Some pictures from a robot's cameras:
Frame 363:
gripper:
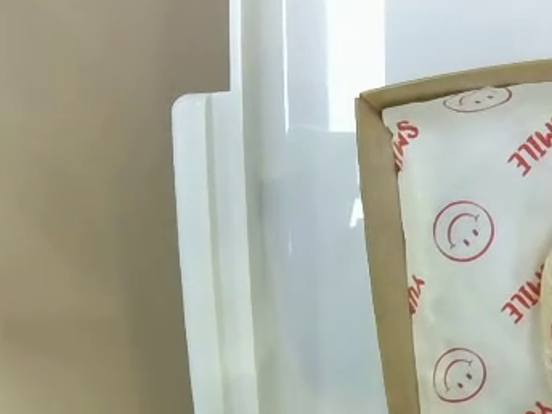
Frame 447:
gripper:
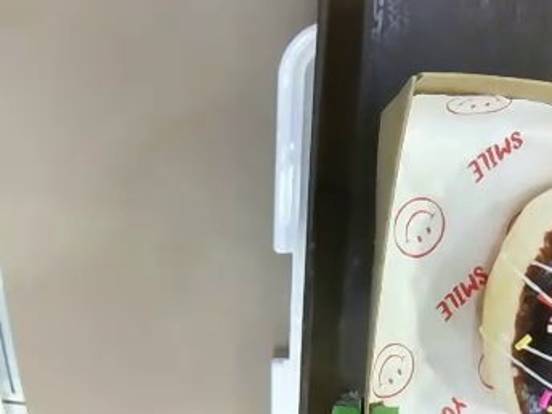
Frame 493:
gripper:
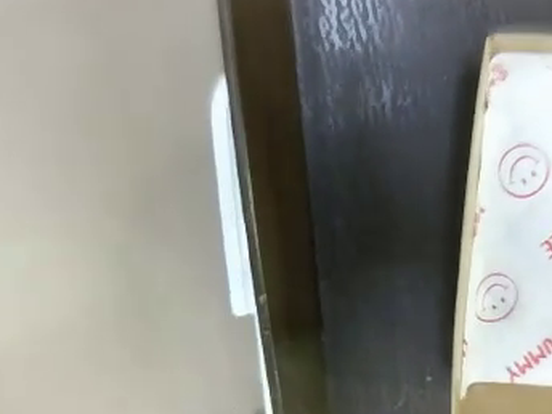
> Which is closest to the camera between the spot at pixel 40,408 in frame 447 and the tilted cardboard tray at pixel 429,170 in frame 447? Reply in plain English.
It's the tilted cardboard tray at pixel 429,170 in frame 447.
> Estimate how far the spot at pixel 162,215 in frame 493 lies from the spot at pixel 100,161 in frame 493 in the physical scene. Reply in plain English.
About 6.1 cm, straight-line.
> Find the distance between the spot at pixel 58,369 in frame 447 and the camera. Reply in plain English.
It's roughly 52.2 cm from the lens.
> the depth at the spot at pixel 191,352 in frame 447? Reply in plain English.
I'd say 51.2 cm.
